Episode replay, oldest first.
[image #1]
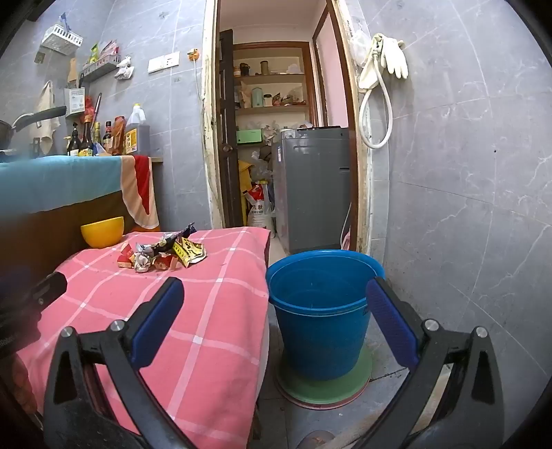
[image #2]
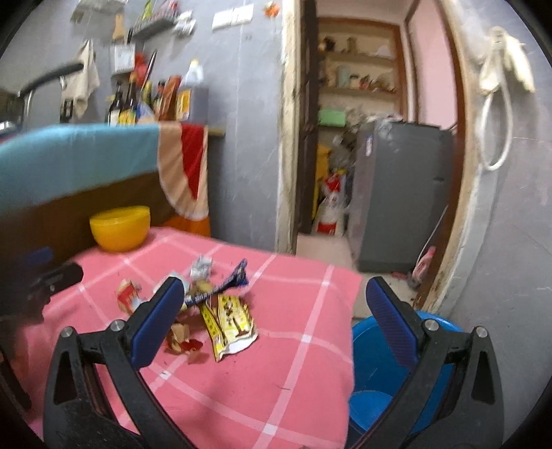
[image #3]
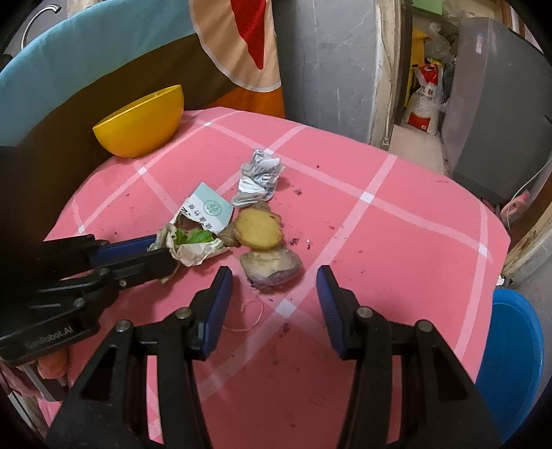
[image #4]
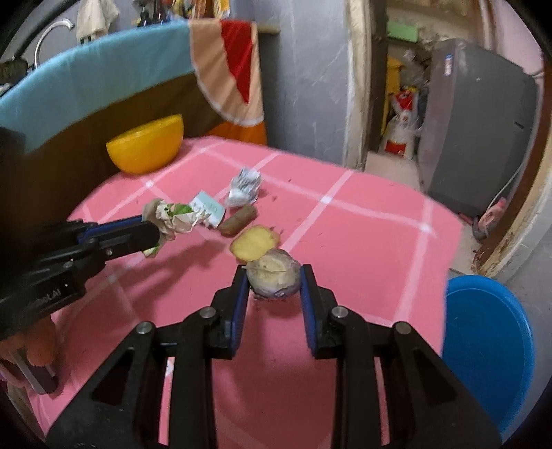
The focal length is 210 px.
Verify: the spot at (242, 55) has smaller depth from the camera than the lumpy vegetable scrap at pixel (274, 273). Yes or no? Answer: No.
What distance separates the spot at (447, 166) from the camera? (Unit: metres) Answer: About 0.688 m.
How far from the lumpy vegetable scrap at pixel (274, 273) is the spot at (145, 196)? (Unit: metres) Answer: About 0.221 m.
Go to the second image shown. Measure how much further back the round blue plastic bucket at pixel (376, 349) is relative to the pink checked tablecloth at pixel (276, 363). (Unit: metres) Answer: About 0.155 m.
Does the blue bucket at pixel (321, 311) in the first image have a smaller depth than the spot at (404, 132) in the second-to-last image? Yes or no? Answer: Yes.
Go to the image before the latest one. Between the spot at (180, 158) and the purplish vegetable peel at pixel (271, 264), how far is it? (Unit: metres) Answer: About 0.166 m.
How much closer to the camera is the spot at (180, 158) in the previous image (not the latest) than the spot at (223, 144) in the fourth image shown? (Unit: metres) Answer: 0.116 m.
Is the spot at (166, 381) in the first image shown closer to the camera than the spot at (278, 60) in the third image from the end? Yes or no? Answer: Yes.
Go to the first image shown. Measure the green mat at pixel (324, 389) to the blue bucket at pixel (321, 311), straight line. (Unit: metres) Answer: About 0.318 m.
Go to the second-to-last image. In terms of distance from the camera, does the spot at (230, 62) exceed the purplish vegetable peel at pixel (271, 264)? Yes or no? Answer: Yes.
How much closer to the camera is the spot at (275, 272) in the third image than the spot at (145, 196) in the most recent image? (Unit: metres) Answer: 0.133 m.
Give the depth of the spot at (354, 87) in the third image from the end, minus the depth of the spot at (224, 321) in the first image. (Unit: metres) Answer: 1.295 m.
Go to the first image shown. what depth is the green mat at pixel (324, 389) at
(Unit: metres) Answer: About 0.407 m.
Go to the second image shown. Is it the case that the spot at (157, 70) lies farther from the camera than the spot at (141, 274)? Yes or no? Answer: Yes.
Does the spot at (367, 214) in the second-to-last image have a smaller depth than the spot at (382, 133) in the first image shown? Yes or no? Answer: Yes.
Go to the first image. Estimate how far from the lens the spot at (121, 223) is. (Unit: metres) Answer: About 0.458 m.
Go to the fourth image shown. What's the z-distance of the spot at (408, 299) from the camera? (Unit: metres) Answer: About 0.110 m.
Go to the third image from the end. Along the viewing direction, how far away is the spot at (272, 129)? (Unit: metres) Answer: About 0.657 m.
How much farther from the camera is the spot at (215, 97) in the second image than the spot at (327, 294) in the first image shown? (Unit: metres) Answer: 0.112 m.
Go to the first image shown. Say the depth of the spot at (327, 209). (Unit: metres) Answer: About 1.317 m.
